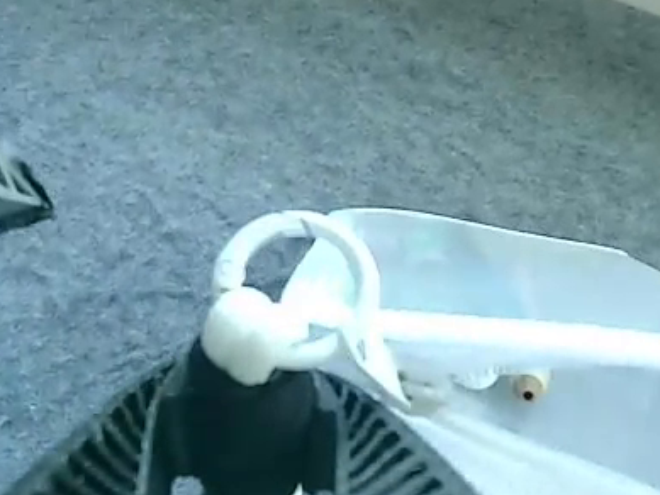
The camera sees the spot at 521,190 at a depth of 35.9 cm.
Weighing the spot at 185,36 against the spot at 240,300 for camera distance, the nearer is the spot at 240,300.
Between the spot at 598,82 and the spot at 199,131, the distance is 21.6 cm.
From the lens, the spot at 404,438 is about 10.7 cm away.
